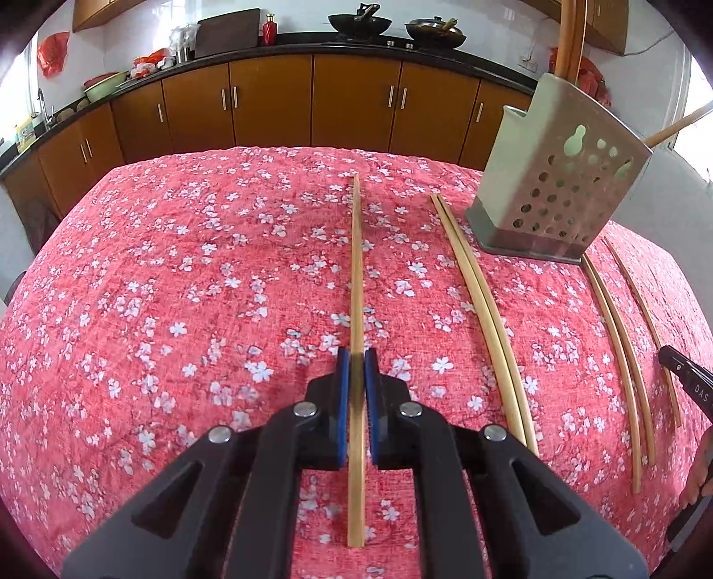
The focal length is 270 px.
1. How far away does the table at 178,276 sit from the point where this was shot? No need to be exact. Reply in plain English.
The distance between the camera and the table at 178,276 comes out to 6 inches.
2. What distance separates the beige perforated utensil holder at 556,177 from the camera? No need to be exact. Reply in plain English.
Judging by eye, the beige perforated utensil holder at 556,177 is 5 inches from the camera.
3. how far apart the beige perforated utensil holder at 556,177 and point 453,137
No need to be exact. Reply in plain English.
A straight line from the beige perforated utensil holder at 556,177 to point 453,137 would be 49 inches long.
